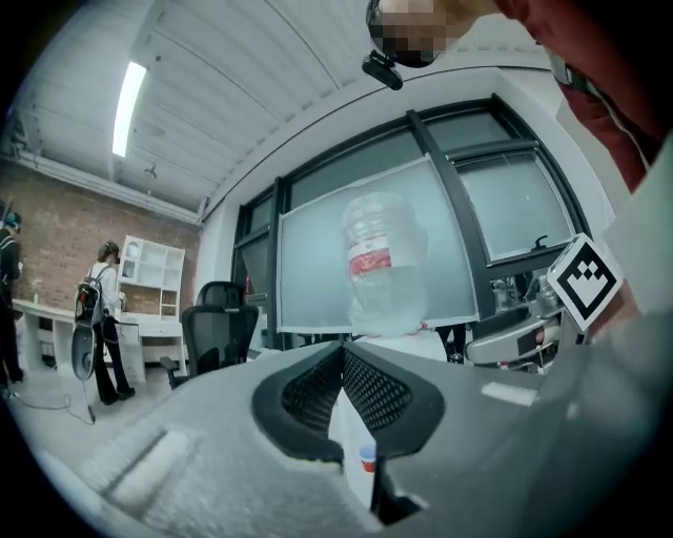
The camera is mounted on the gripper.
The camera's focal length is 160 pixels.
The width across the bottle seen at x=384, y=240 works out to 236 mm.
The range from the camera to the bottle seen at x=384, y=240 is 436 mm.
